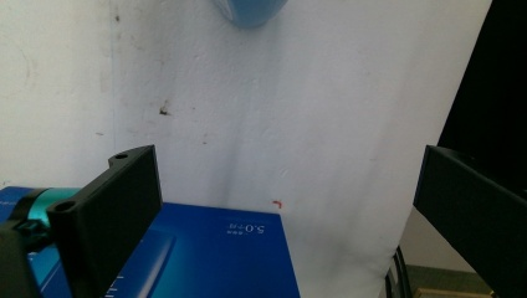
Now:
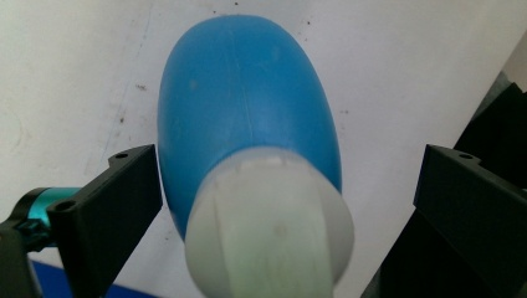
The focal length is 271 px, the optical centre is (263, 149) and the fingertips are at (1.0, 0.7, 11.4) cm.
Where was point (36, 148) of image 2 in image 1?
[47, 74]
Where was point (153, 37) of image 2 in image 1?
out of view
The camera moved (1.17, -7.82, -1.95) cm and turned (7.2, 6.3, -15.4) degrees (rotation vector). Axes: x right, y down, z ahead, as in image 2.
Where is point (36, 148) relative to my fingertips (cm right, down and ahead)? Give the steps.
Same point in image 1: (47, 74)
Lens distortion: small
Without the rotation = (47, 74) rotated by (-7.2, -6.3, 15.4) degrees = (30, 43)
Disparity in y = 43 - 148 = -105 px
Pixels from centre = 43 - 149 = -106 px
Depth = (focal length * move down - pixels from centre * move ahead) / disparity = (271 * (-7.82) - (-106) * (-1.95)) / (-105) = (-2119.22 - 206.7) / (-105) = -2325.92 / (-105) = 22.2 cm
Right of the camera: about -18.8 cm
Down from the camera: about -0.1 cm
Offset = (right, down, depth) - fingertips = (-18.8, -0.1, 22.2) - (1.0, 0.7, 11.4) = (-19.8, -0.8, 10.8) cm
Between the fingers? no
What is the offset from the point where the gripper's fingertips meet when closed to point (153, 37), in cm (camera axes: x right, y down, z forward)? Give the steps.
Same point in image 1: out of view, so can't triangulate
Depth: about 20.9 cm
Right of the camera = (x - centre x) * depth / focal length = (153 - 263) * 20.9 / 271 = -8.5 cm
Down from the camera = (y - centre y) * depth / focal length = (37 - 149) * 20.9 / 271 = -8.6 cm
Offset = (right, down, depth) - fingertips = (-8.5, -8.6, 20.9) - (1.0, 0.7, 11.4) = (-9.5, -9.3, 9.5) cm
Between the fingers? no
